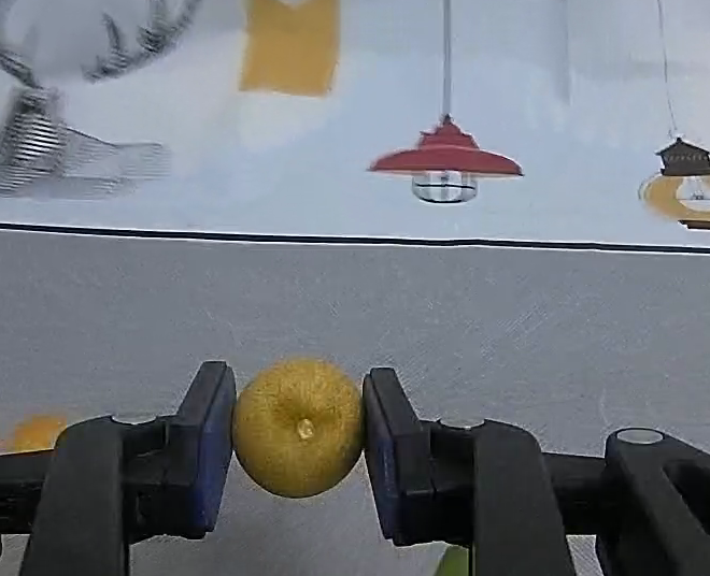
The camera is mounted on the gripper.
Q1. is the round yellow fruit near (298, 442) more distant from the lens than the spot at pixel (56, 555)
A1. Yes

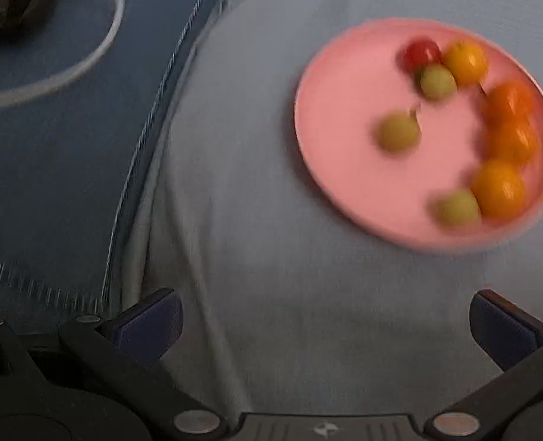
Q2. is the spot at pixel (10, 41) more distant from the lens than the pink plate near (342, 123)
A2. No

